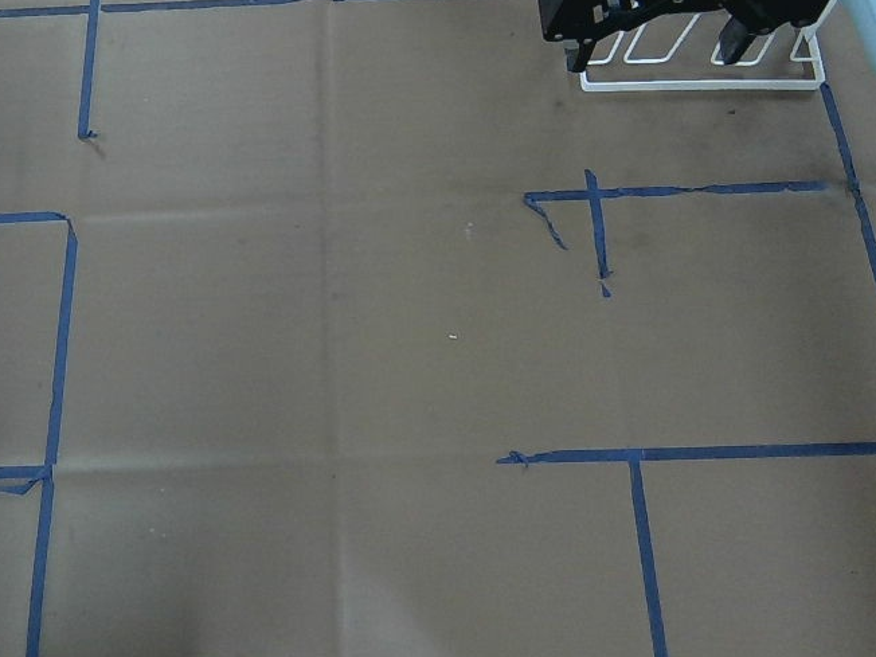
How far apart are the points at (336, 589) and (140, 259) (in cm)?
33.7
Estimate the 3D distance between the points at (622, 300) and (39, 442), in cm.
52.4
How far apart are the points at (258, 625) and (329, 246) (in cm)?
32.7
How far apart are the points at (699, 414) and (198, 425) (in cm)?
42.2
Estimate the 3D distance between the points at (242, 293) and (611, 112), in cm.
39.7
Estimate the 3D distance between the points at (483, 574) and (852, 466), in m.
0.316
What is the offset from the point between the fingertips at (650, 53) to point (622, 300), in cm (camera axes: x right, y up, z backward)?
6.7, -17.4, -25.3
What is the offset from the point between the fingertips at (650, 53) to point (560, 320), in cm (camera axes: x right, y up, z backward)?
1.1, -19.1, -24.9
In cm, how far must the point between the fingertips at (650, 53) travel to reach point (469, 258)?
31.5
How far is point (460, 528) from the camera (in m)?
0.760
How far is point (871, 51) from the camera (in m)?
0.293
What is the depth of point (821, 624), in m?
0.719
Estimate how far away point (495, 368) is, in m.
0.812
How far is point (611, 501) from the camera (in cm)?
76.4
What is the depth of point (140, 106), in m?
0.943
